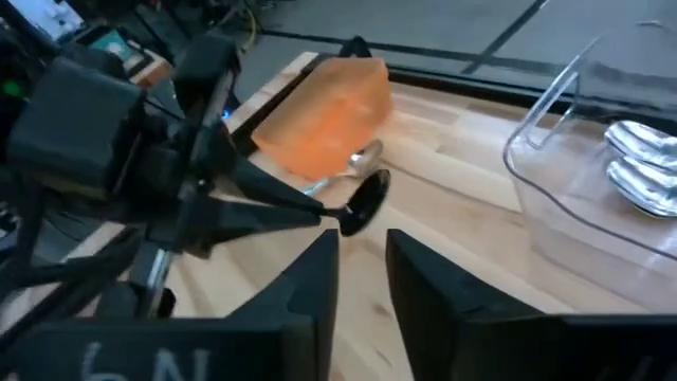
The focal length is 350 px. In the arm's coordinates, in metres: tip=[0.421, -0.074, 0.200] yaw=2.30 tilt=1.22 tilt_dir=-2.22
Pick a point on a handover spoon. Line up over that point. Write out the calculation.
Handover spoon: pixel (638, 141)
Spot straight below the gripper: below the image
Offset right in the image ≈ 0.177 m
Offset up in the image ≈ 0.165 m
Image right, in the arm's axes = (cos(yaw), sin(yaw)) = (cos(2.30), sin(2.30)) = (-0.666, 0.746)
Image up, in the arm's axes = (-sin(yaw), cos(yaw)) = (-0.746, -0.666)
Move = offset right * image right + offset up * image up = 0.177 * (-0.666, 0.746) + 0.165 * (-0.746, -0.666) = (-0.241, 0.022) m
New position = tip + move = (0.421, -0.074) + (-0.241, 0.022) = (0.180, -0.052) m
Distance to move = sqrt((-0.241)^2 + 0.022^2) = 0.242 m
Lined up to begin with (within 0.02 m)? 0.242 >= 0.02, so no
